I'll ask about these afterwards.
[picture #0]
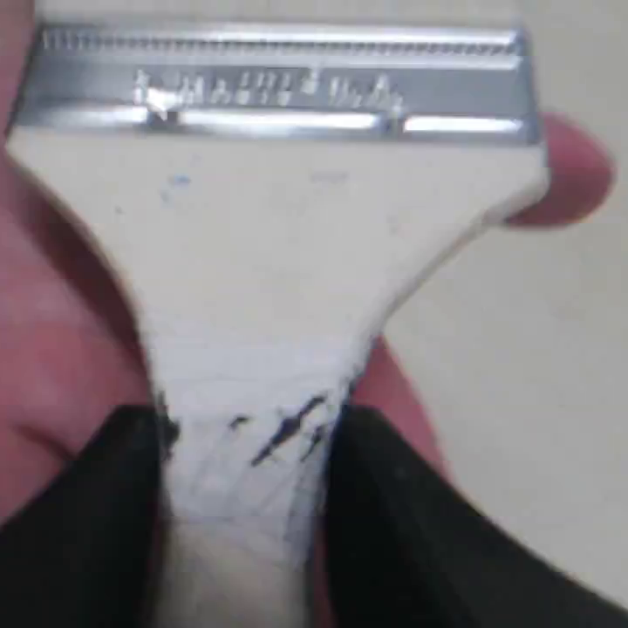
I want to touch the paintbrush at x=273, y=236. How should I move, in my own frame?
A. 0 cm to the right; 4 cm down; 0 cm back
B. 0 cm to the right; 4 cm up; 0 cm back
B
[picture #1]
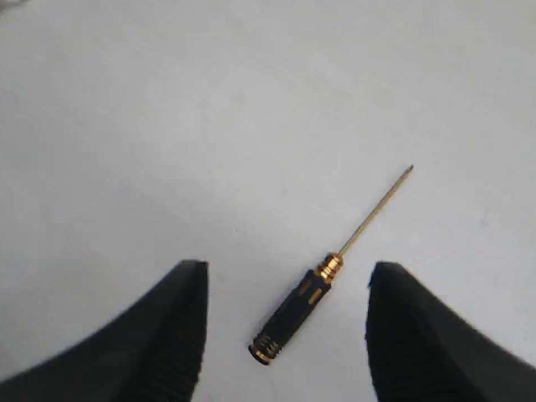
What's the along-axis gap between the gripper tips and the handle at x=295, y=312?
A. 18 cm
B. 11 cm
A
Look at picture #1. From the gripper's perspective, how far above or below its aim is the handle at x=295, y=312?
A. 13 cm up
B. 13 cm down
B
